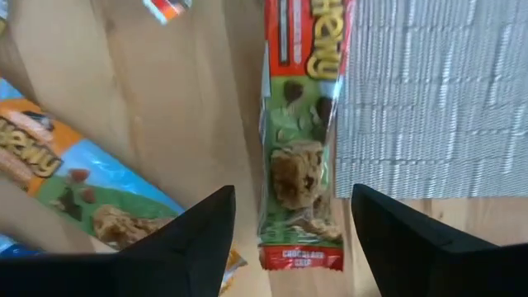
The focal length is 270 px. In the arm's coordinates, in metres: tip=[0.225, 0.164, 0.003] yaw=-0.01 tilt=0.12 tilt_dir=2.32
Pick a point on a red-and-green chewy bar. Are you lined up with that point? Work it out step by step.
Red-and-green chewy bar: pixel (301, 157)
Spot straight below the gripper: (294, 195)
Error right in the picture ≈ 0.002 m
Error up in the picture ≈ 0.019 m
Picture right, in the arm's axes = (cos(yaw), sin(yaw)) = (cos(-0.01), sin(-0.01)) = (1.000, -0.010)
Picture up, in the arm's axes = (-sin(yaw), cos(yaw)) = (0.010, 1.000)
Move = error right * picture right + error up * picture up = 0.002 * (1.000, -0.010) + 0.019 * (0.010, 1.000) = (0.002, 0.019) m
Goal = tip + move = (0.225, 0.164) + (0.002, 0.019) = (0.227, 0.183) m
Distance to move = sqrt(0.002^2 + 0.019^2) = 0.019 m
Lined up (within 0.02 m)? 0.019 < 0.02, so yes
